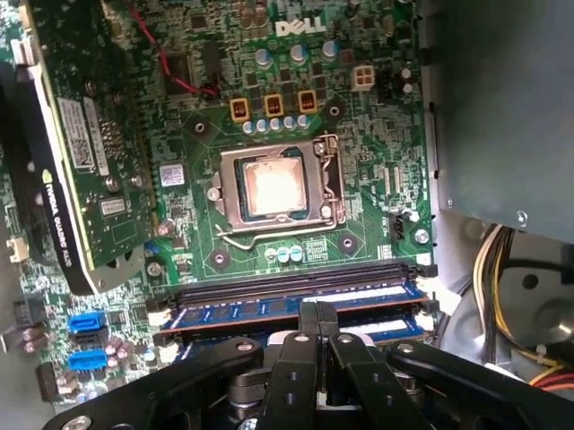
Operator: I'm curious how wide the CPU socket @ [280, 185] is. Report lengths in cm.
Robot: 5
Operator: At what distance from the camera does the CPU socket @ [280, 185] appear? Report lengths in cm.
Robot: 20
Operator: Longest side of the CPU socket @ [280, 185] — how long? Report lengths in cm.
Robot: 7
Operator: Tell me the distance from the camera to the motherboard @ [239, 138]. Report lengths in cm.
Robot: 20
